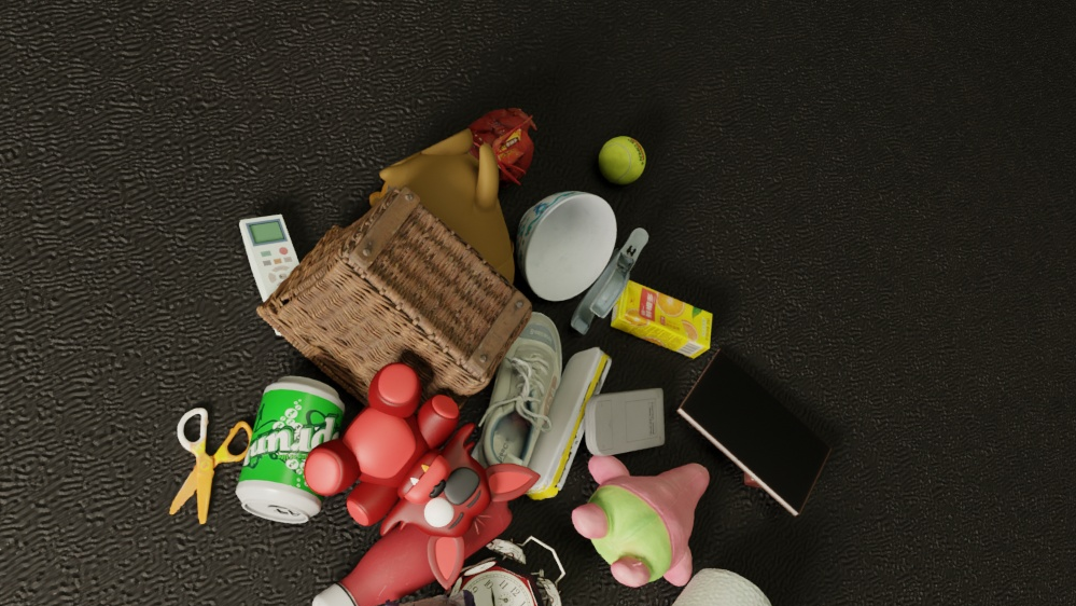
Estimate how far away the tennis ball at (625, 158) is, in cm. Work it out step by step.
Edges: (622, 135), (622, 186)
Physical size ≈ 7.0 cm
Size in pixels = 186 - 135 = 51 px
Focal length ≈ 990 px
Distance from the camera = focal length * physical size / size in pixels = 990 * 7.0 / 51 = 135.9 cm
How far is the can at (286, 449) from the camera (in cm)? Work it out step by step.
Edges: (309, 378), (272, 521)
Physical size ≈ 15.6 cm
Size in pixels = sqrt((309 - 272)^2 + (521 - 378)^2) = 148 px
Distance from the camera = focal length * physical size / size in pixels = 990 * 15.6 / 148 = 104.4 cm
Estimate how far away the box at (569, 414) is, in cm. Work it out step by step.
Edges: (595, 347), (535, 500)
Physical size ≈ 19.9 cm
Size in pixels = sqrt((595 - 535)^2 + (500 - 347)^2) = 164 px
Distance from the camera = focal length * physical size / size in pixels = 990 * 19.9 / 164 = 120.1 cm
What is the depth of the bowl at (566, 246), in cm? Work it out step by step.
Edges: (566, 191), (566, 300)
Physical size ≈ 13.9 cm
Size in pixels = 300 - 191 = 109 px
Distance from the camera = focal length * physical size / size in pixels = 990 * 13.9 / 109 = 126.2 cm
